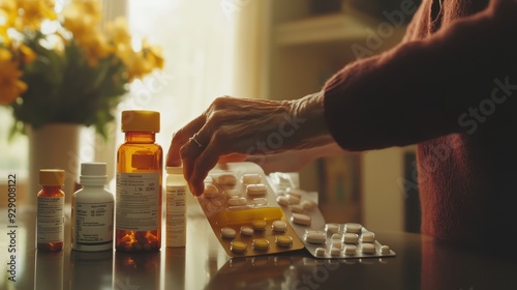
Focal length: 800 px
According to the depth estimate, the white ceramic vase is 103.9 cm from the camera.
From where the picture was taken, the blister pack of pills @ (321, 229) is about 74.9 cm away.
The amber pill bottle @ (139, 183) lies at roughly 68.4 cm from the camera.
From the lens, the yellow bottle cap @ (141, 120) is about 68.0 cm away.
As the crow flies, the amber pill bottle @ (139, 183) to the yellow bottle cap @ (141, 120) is 5.4 cm.
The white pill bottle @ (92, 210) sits 67.8 cm from the camera.
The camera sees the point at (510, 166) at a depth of 69.5 cm.
